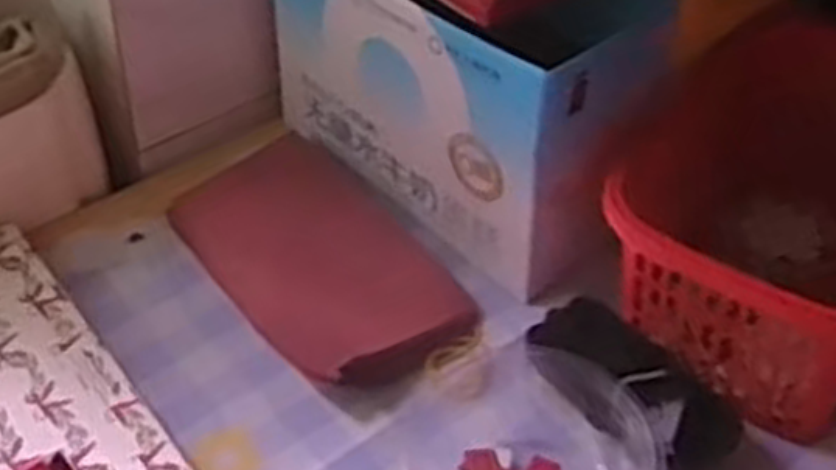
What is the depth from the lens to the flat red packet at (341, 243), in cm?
70.3
